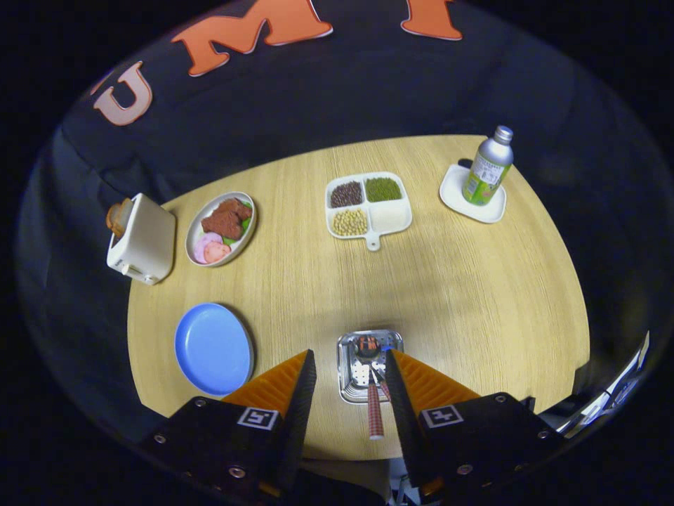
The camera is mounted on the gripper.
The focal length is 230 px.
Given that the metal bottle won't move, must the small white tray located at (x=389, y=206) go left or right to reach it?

right

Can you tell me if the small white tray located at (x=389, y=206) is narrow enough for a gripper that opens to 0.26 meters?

Yes

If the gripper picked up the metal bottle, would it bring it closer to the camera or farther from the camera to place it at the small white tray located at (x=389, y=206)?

farther

